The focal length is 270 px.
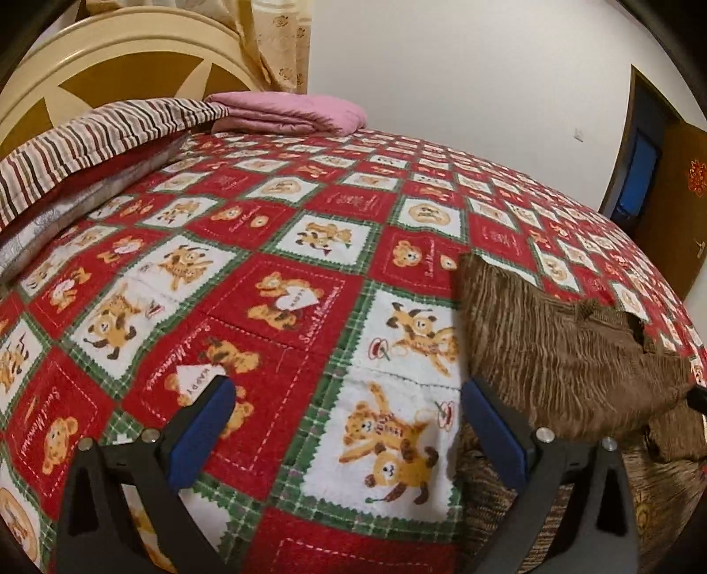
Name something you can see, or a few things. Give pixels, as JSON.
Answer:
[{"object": "red ornament", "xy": [697, 179]}]

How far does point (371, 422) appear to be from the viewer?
12.0cm

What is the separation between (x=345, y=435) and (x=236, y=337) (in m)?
0.083

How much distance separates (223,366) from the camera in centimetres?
13.2

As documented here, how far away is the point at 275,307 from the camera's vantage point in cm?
17.2

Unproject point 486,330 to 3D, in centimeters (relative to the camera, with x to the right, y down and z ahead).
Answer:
(9.6, 2.0, 16.4)

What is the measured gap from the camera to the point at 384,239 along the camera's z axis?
0.832 feet

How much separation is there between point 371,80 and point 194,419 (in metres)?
1.935

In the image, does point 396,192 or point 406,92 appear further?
point 406,92

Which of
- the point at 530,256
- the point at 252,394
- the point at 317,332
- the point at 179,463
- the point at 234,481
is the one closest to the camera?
the point at 179,463

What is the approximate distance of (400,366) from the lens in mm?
146

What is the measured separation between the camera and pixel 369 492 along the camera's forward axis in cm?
9.3

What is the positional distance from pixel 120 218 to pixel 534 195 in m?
0.893

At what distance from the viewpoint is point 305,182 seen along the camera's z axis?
350 millimetres

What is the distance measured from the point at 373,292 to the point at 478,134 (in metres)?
1.879

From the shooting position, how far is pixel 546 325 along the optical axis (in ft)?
0.555

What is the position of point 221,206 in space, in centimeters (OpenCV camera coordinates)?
(-14.3, -10.9, 27.7)
